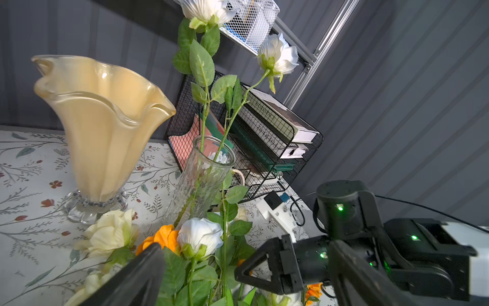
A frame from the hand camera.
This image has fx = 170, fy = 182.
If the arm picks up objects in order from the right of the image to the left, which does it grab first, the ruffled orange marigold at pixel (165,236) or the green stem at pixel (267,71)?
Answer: The green stem
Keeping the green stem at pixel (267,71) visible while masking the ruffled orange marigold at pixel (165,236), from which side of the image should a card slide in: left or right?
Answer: Left
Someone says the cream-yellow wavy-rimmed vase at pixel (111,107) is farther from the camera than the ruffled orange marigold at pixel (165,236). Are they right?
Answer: No
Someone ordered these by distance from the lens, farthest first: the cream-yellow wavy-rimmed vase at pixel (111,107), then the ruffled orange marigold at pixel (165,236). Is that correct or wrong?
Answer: Wrong
